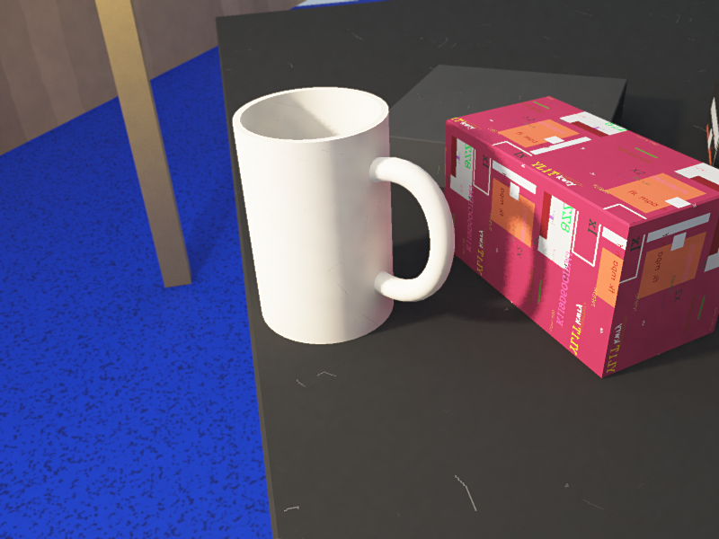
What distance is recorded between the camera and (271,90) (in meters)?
0.63

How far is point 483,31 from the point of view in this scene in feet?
2.51

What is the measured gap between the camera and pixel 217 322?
1.68 metres

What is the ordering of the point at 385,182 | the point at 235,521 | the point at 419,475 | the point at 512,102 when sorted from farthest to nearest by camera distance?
the point at 235,521 > the point at 512,102 > the point at 385,182 > the point at 419,475

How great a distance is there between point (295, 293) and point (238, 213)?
0.471ft

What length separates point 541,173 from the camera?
0.955 ft

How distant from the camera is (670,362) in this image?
11.74 inches

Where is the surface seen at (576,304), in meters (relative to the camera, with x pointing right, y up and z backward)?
(0.091, -0.015, -0.293)

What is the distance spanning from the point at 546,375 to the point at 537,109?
140 millimetres

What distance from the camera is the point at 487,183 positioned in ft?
1.08

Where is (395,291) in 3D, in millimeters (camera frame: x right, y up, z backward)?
(16, -10, -309)

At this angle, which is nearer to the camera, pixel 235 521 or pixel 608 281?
pixel 608 281

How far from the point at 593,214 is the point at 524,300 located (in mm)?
72

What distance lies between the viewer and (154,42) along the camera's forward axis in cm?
334.5

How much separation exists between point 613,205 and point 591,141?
0.06 metres

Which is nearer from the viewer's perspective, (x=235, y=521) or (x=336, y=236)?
(x=336, y=236)

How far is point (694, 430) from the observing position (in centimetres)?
26.5
